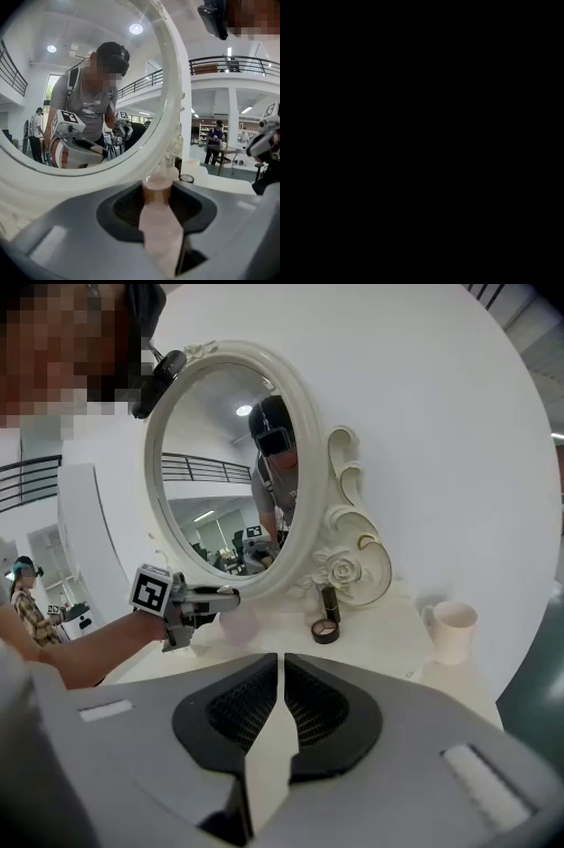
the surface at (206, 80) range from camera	1657 millimetres
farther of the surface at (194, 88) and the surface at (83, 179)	the surface at (194, 88)
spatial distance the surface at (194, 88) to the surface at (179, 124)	2769 millimetres
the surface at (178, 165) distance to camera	252 millimetres
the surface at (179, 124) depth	290 millimetres
